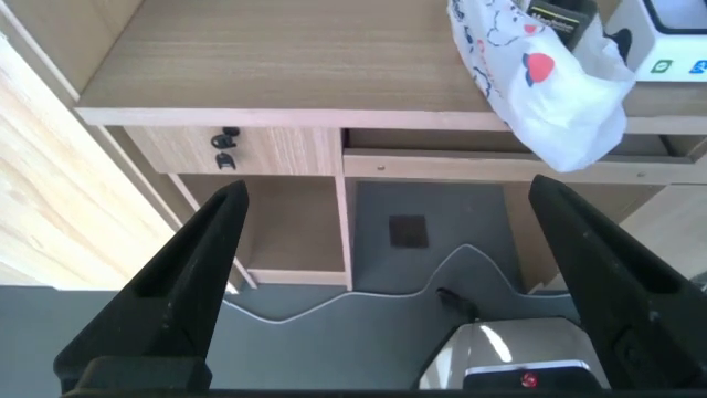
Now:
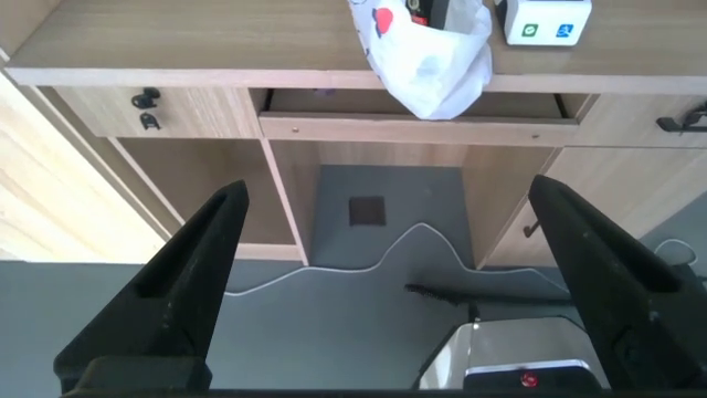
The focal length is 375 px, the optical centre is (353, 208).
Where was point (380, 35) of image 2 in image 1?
[531, 84]
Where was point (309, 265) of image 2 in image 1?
[353, 290]
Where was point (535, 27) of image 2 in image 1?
[668, 63]
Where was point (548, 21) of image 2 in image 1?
[685, 57]
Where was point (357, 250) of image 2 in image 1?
[402, 273]
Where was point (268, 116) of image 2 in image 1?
[354, 154]
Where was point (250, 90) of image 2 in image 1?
[342, 129]
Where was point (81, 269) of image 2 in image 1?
[112, 295]
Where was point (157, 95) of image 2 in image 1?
[236, 133]
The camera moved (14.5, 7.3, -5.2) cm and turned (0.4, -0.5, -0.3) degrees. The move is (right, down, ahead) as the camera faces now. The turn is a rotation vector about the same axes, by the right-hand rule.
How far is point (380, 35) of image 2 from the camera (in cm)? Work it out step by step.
In image 1: (531, 84)
Lens distortion: small
Without the rotation = (531, 84) rotated by (-0.4, 0.5, 0.3) degrees = (535, 87)
Parallax in x = 535 - 380 = 155 px
Pixels from centre = 535 - 353 = 182 px
Depth = (focal length × move right - pixels from centre × move ahead) / parallax = (375 × 14.5 - 182 × (-5.2)) / 155 = (5437.5 - (-946.4)) / 155 = 6383.9 / 155 = 41.2 cm
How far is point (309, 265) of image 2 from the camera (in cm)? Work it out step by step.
In image 1: (353, 290)
Lens distortion: small
Without the rotation = (353, 290) rotated by (-0.4, 0.5, 0.3) degrees = (356, 293)
Parallax in x = 356 - 309 = 47 px
Pixels from centre = 356 - 353 = 3 px
Depth = (focal length × move right - pixels from centre × move ahead) / parallax = (375 × 14.5 - 3 × (-5.2)) / 47 = (5437.5 - (-15.6)) / 47 = 5453.1 / 47 = 116.0 cm
